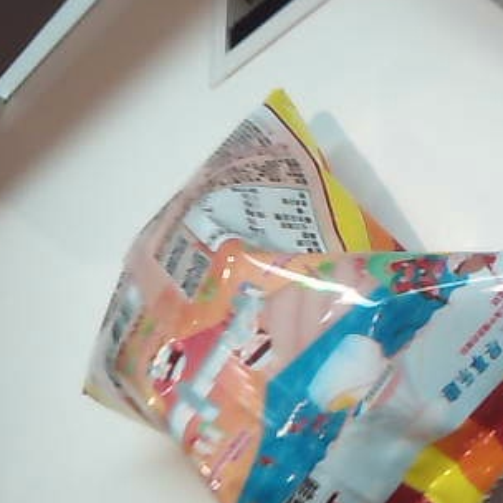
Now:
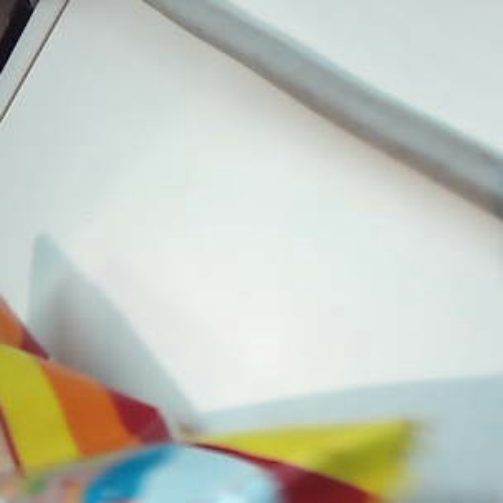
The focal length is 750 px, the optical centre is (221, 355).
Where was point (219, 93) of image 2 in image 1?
out of view
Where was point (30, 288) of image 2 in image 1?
hidden
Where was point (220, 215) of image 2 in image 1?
[488, 135]
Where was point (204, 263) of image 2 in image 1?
[465, 166]
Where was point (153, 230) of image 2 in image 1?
[419, 140]
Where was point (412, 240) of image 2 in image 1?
out of view
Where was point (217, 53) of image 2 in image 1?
out of view
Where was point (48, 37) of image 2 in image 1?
out of view
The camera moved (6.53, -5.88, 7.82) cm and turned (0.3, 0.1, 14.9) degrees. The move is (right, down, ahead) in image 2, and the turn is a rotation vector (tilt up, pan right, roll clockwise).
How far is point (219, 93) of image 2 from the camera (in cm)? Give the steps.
In image 1: out of view, so can't triangulate
Depth ≈ 17.0 cm
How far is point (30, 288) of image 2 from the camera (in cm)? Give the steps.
In image 1: hidden, so can't triangulate
Depth ≈ 25.2 cm
